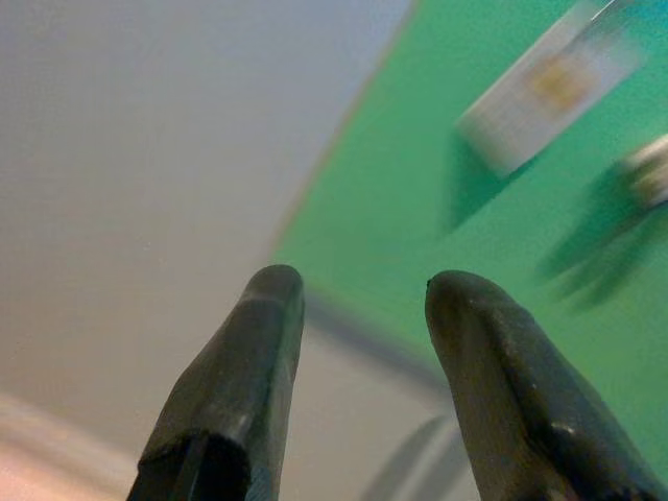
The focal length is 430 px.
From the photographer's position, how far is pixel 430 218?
0.312 metres

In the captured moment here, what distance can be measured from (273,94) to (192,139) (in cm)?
8.0

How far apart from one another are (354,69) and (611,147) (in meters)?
0.171

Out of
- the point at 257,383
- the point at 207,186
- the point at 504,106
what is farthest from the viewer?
the point at 207,186

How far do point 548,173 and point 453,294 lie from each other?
0.760 feet

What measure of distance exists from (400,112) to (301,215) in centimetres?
11.3

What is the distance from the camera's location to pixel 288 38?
280mm

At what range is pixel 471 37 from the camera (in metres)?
0.250

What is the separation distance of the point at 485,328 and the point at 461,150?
0.232 metres

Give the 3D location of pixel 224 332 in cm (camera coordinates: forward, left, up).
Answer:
(7.1, 1.9, -1.3)

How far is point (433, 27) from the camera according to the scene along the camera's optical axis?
0.832ft

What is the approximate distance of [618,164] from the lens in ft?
0.879

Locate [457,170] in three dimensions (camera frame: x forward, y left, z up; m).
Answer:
(0.290, -0.083, 0.056)

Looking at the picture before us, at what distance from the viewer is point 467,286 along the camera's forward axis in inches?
3.43

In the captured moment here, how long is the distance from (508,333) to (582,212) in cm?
26.4

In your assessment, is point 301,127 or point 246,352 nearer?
point 246,352

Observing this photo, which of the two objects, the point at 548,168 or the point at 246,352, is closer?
the point at 246,352

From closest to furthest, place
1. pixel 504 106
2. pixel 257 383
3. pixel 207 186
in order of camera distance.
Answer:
pixel 257 383 < pixel 504 106 < pixel 207 186

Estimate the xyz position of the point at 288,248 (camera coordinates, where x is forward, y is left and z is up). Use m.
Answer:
(0.358, 0.041, 0.003)

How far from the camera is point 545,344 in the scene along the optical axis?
67 mm

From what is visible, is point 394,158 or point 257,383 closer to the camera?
point 257,383

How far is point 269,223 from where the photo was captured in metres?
0.358

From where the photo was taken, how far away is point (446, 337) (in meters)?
0.087
